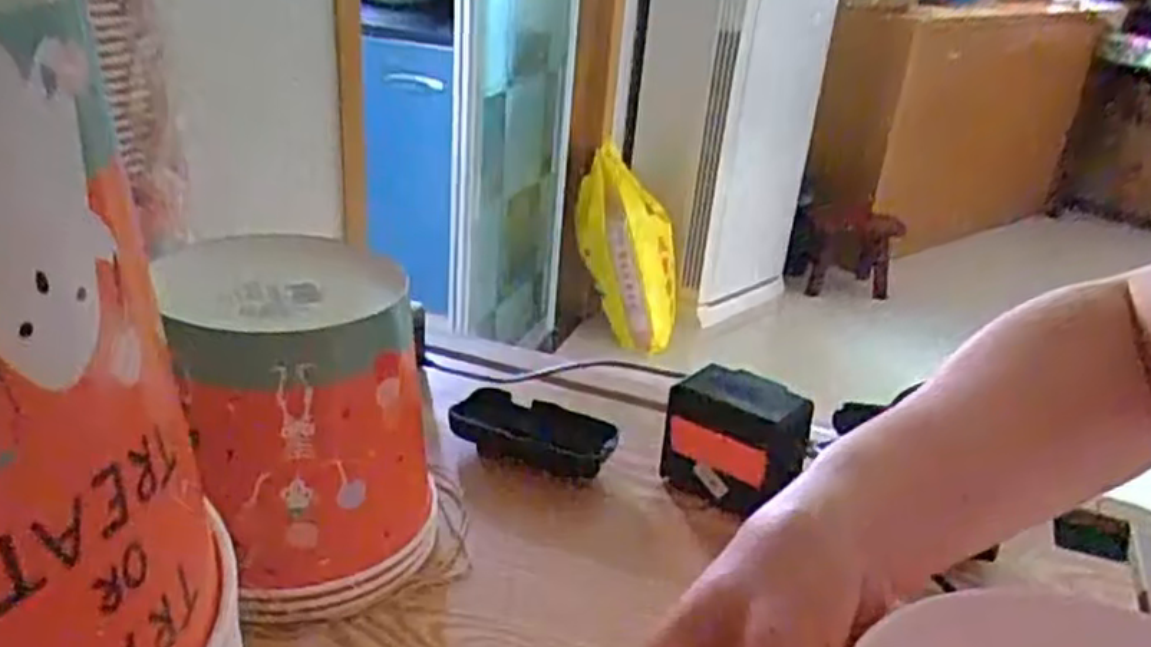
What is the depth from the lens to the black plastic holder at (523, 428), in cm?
62.9
